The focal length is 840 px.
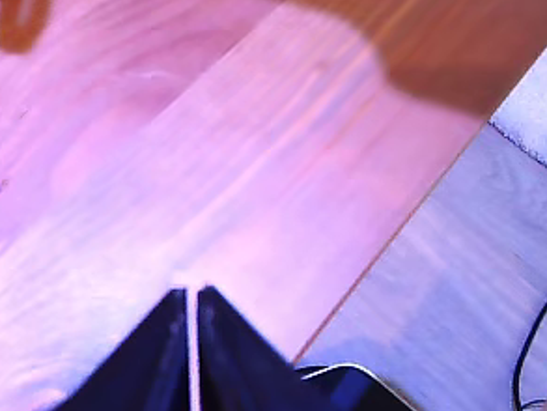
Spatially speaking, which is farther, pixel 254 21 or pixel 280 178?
pixel 254 21

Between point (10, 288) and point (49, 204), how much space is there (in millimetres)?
30

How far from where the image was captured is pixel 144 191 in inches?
10.65

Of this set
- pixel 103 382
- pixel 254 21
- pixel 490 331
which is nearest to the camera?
pixel 103 382

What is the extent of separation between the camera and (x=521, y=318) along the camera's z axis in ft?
4.103

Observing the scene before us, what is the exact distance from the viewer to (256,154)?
28.9 centimetres

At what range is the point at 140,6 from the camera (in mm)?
302

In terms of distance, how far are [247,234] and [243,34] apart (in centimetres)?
8.1

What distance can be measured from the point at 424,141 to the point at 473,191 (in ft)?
3.411

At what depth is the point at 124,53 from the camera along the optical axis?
0.955ft

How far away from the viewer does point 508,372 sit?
120.7 cm

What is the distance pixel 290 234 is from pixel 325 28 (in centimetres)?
8.9

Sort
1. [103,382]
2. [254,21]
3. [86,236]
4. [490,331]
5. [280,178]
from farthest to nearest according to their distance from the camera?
[490,331] > [254,21] > [280,178] > [86,236] > [103,382]

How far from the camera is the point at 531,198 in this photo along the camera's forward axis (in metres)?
1.346

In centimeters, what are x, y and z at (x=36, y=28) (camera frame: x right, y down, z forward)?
(-8.3, -6.1, 28.4)

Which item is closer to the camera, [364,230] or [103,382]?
[103,382]

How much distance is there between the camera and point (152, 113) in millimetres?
284

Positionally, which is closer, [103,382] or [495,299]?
[103,382]

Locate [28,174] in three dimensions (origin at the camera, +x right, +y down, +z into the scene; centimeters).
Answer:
(-7.7, -0.9, 26.1)

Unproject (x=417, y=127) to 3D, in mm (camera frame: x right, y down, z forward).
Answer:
(52, -28, 314)

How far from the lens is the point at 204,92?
0.964ft

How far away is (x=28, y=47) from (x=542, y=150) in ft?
3.963

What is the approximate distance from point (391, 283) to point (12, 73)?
0.987 metres
